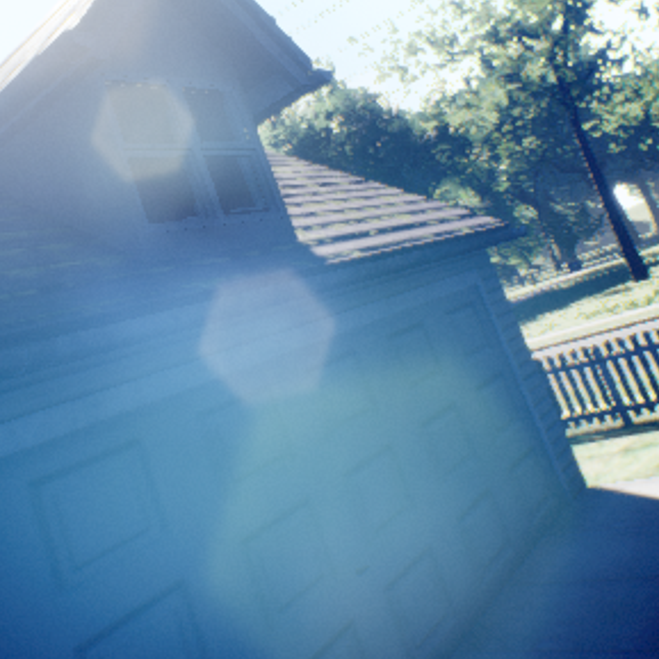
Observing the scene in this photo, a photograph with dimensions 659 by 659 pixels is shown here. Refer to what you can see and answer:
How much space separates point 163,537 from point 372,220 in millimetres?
5159

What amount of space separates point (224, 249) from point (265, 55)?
2.14m

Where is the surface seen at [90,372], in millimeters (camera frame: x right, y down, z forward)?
(-1541, 266, 4567)

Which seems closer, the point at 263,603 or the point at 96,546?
the point at 96,546

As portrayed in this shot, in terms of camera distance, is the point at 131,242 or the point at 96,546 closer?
the point at 96,546

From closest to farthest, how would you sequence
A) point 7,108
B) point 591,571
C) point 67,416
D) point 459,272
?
point 67,416, point 7,108, point 591,571, point 459,272

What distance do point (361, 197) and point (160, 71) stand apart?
4.39 metres

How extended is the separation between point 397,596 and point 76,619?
10.4 feet

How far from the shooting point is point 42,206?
19.9ft

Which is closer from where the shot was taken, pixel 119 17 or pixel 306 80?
pixel 119 17

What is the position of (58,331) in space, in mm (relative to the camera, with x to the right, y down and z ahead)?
(-1619, 9, 4181)

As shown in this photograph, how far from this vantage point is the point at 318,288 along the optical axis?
6193 millimetres

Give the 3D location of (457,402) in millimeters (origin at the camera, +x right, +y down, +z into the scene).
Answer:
(1305, 713, 8531)

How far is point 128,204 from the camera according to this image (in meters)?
5.52

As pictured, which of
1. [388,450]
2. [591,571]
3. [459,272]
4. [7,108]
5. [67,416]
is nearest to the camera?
[67,416]

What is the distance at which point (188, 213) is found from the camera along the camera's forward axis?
250 inches

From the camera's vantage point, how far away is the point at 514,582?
8.13 m

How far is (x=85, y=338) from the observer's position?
407 cm

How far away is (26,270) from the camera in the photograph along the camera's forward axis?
4.75m

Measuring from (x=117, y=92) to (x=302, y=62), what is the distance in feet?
6.87

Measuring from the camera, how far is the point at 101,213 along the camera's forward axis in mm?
5687

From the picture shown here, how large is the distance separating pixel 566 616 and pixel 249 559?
3.16m

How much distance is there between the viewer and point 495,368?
9616 mm
